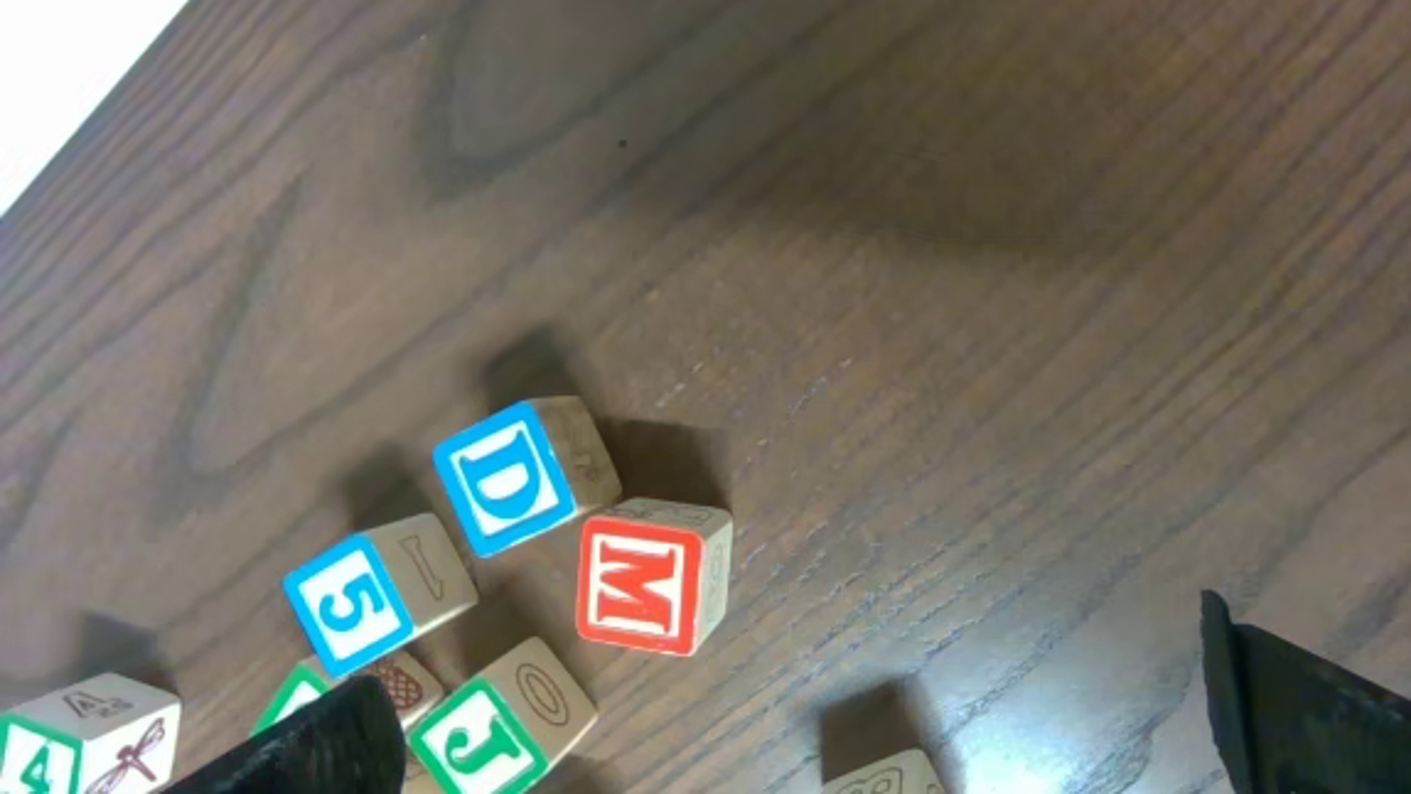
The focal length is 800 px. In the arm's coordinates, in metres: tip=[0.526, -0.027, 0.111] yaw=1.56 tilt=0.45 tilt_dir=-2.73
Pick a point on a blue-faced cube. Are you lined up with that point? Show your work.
Blue-faced cube: pixel (527, 473)
Going straight down, the gripper lands at: (867, 559)
Offset right in the image ≈ -0.079 m
Offset up in the image ≈ 0.022 m
Image right, in the arm's axes = (cos(yaw), sin(yaw)) = (cos(1.56), sin(1.56)) = (0.011, 1.000)
Image up, in the arm's axes = (-sin(yaw), cos(yaw)) = (-1.000, 0.011)
Move = offset right × image right + offset up × image up = -0.079 × (0.011, 1.000) + 0.022 × (-1.000, 0.011) = (-0.023, -0.079) m
New position = tip + move = (0.526, -0.027) + (-0.023, -0.079) = (0.503, -0.106) m
Distance to move = √((-0.023)² + (-0.079)²) = 0.082 m
Lined up (within 0.02 m)? 0.082 ≥ 0.02, so no
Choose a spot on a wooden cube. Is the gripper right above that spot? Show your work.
Wooden cube: pixel (84, 738)
Going straight down, the gripper lands at: (867, 559)
Offset right in the image ≈ -0.220 m
Offset up in the image ≈ -0.057 m
Image right, in the arm's axes = (cos(yaw), sin(yaw)) = (cos(1.56), sin(1.56)) = (0.011, 1.000)
Image up, in the arm's axes = (-sin(yaw), cos(yaw)) = (-1.000, 0.011)
Move = offset right × image right + offset up × image up = -0.220 × (0.011, 1.000) + (-0.057) × (-1.000, 0.011) = (0.055, -0.221) m
New position = tip + move = (0.526, -0.027) + (0.055, -0.221) = (0.581, -0.248) m
Distance to move = √(0.055² + (-0.221)²) = 0.228 m
Lined up (within 0.02 m)? 0.228 ≥ 0.02, so no
